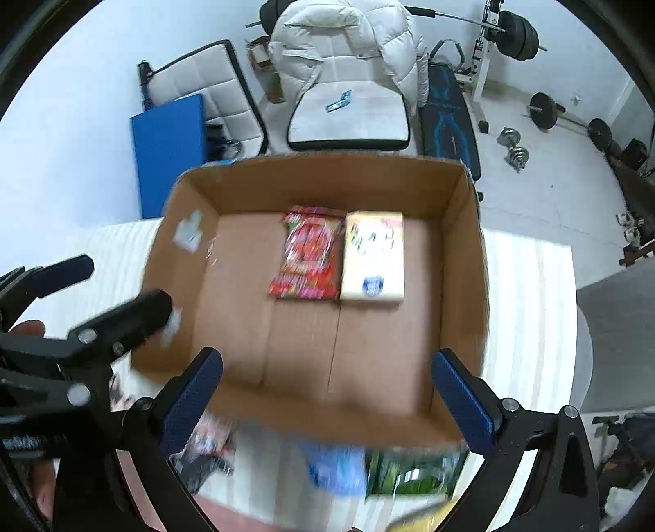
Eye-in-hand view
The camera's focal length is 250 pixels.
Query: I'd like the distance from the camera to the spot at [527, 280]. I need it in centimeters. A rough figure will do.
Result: I'd estimate 26 centimeters.
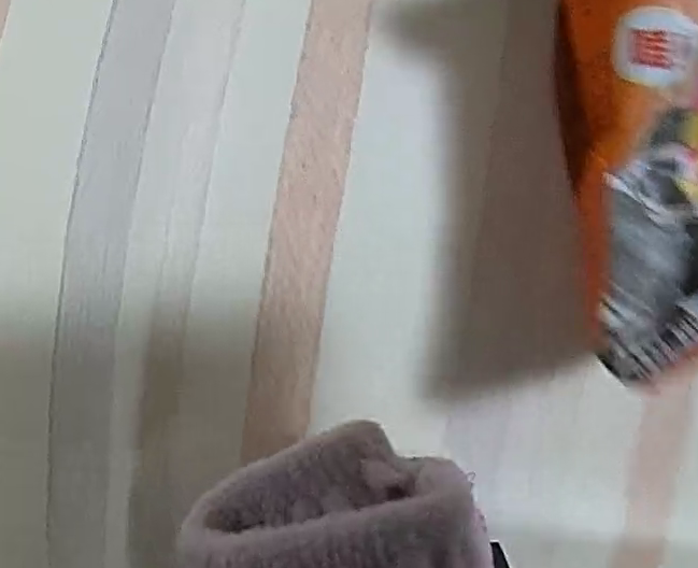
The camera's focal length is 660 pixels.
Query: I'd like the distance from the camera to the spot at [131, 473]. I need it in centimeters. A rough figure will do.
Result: I'd estimate 13 centimeters.
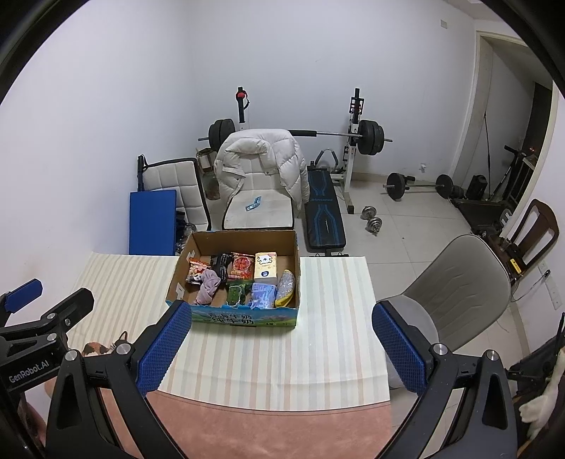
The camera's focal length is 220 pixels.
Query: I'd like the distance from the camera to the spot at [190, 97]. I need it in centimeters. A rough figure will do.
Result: I'd estimate 151 centimeters.
